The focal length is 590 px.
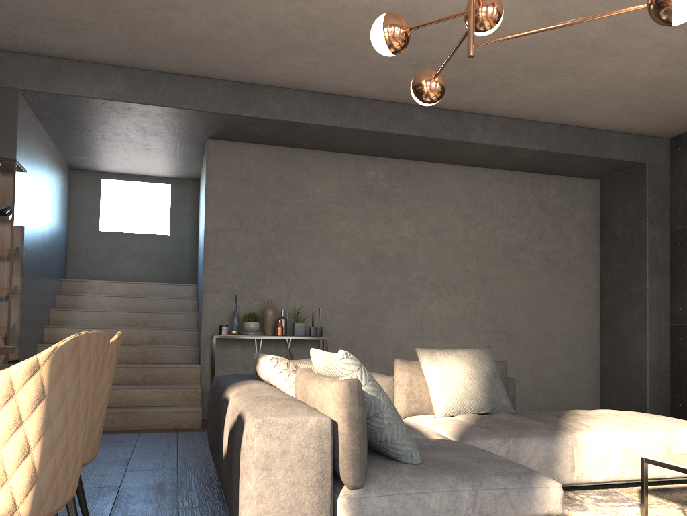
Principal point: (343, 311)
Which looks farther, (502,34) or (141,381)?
(141,381)

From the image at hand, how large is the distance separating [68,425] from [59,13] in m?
3.87

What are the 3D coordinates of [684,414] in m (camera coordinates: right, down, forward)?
(3.57, 1.07, 6.20)

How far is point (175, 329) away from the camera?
6.24 metres

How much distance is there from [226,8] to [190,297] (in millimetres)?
3505

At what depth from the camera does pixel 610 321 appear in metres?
6.88

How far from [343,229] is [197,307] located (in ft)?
6.49

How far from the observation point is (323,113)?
17.8 ft

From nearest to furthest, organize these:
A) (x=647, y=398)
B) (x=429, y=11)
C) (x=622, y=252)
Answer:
(x=429, y=11) → (x=647, y=398) → (x=622, y=252)

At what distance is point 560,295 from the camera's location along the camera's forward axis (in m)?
6.92

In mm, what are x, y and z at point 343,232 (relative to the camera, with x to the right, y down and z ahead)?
(4, -841, 6220)

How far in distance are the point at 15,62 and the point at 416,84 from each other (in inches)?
138

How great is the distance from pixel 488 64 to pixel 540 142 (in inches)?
59.3

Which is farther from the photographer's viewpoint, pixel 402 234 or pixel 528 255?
pixel 528 255

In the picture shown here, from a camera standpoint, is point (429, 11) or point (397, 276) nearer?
point (429, 11)

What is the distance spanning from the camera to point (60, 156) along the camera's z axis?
6.47m

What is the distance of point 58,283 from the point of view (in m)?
6.52

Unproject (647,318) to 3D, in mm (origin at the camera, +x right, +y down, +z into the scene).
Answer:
(3251, 61, 6344)

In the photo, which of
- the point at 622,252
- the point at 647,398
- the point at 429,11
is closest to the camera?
the point at 429,11

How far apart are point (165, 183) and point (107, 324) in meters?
2.04

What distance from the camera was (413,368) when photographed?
371 centimetres

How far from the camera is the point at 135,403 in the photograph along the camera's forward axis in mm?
5313

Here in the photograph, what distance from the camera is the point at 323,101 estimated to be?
5.43 m
